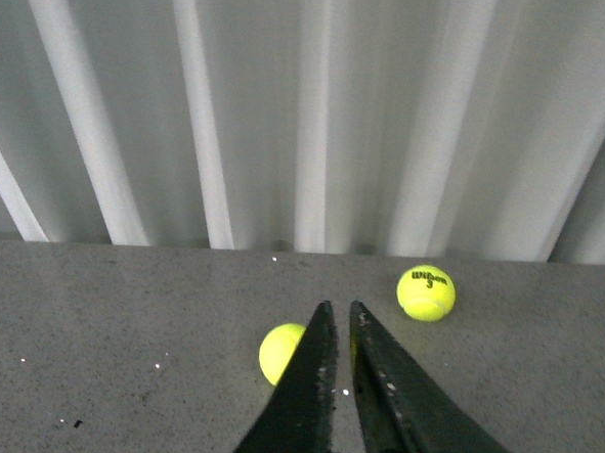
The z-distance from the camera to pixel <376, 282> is 0.58m.
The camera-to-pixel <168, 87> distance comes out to 0.51m.
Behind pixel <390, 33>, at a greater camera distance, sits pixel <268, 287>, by 0.10m.
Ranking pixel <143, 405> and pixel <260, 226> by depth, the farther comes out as pixel <260, 226>.
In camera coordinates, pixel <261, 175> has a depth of 0.58m.
